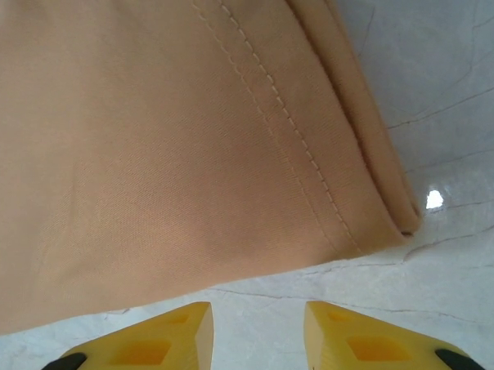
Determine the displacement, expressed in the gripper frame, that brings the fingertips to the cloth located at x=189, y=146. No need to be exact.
2 cm to the left, 4 cm up and 2 cm forward, relative to the hand.
